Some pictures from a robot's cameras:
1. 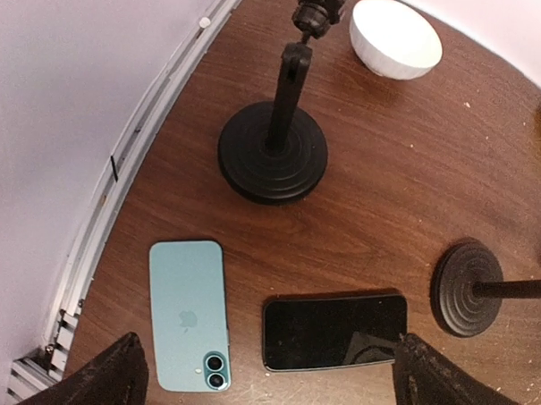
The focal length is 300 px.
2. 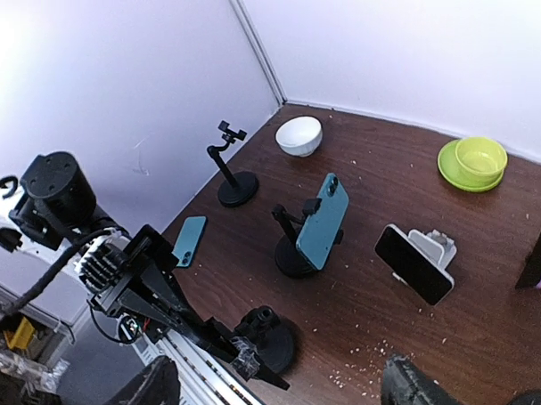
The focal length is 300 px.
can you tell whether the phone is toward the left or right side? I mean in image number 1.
Left
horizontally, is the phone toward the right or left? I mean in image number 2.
Right
